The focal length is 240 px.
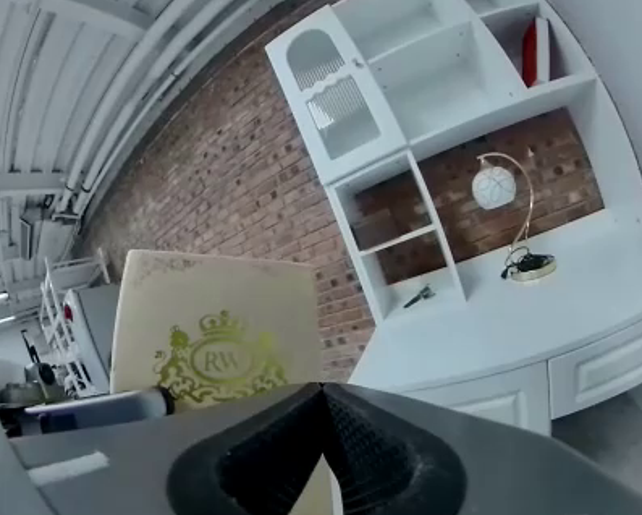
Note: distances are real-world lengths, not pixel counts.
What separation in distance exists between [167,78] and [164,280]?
1884 mm

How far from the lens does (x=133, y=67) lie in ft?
3.379

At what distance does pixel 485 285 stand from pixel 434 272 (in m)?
0.230

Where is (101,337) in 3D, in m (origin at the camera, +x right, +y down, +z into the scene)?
(-1.749, 0.636, 1.510)

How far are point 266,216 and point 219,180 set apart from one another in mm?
417

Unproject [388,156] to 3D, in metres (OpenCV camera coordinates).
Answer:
(0.210, -0.314, 0.712)

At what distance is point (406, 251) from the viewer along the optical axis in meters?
1.018

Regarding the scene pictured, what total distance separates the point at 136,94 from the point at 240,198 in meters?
1.110

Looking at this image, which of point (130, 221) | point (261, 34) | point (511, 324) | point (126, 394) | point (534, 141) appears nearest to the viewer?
point (126, 394)

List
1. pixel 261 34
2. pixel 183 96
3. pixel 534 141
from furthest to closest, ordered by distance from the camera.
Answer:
pixel 183 96 > pixel 261 34 > pixel 534 141

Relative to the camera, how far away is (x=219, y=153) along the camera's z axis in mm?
1363

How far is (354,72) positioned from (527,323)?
864 mm

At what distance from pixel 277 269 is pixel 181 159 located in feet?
5.725

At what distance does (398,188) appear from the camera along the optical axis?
3.258 ft

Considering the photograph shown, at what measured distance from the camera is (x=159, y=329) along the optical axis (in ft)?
0.494

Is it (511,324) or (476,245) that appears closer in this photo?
(511,324)

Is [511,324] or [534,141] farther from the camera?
[534,141]

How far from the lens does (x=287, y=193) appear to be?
122.0 cm

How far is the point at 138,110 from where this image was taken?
140.9 cm

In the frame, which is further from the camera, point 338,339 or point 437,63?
point 338,339

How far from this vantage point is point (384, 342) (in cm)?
65.3

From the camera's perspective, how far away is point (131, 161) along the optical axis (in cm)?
179.3

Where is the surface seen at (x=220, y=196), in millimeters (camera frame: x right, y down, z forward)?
(-608, -368, 1401)
